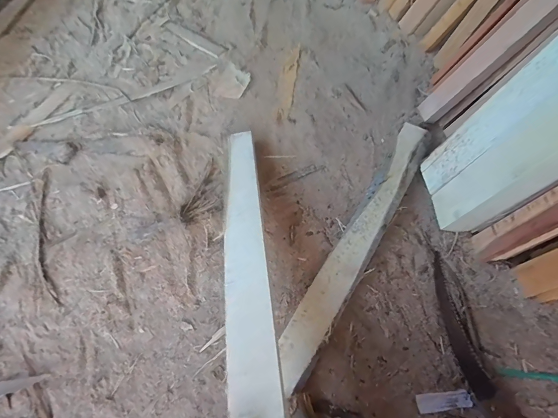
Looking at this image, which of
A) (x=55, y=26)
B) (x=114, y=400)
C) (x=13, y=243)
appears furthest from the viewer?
(x=55, y=26)

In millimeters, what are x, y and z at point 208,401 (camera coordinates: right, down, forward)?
(-147, 407, 700)

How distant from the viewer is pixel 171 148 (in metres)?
1.09

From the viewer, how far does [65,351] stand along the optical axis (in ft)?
2.57

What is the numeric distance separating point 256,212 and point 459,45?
940 mm

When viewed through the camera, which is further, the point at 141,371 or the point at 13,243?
the point at 13,243

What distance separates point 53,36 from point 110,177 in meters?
0.84

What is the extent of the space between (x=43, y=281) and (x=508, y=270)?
1.14 metres

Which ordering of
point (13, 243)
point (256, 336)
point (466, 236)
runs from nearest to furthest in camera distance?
1. point (256, 336)
2. point (466, 236)
3. point (13, 243)

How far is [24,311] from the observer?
0.83 meters

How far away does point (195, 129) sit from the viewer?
44.48 inches

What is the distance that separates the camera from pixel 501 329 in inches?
27.98

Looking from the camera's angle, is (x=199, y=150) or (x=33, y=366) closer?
(x=33, y=366)

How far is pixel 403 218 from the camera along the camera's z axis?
881 millimetres

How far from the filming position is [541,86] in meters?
0.63

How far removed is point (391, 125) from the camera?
3.415 ft

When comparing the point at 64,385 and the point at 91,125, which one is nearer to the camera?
the point at 64,385

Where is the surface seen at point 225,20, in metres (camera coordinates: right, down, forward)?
(-0.225, -0.808, 1.486)

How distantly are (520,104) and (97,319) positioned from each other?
3.472ft

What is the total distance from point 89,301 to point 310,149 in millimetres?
719

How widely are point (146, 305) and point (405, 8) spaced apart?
1369mm

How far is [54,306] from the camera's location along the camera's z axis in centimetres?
83.6

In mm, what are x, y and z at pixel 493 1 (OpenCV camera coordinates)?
(654, -632, 1002)
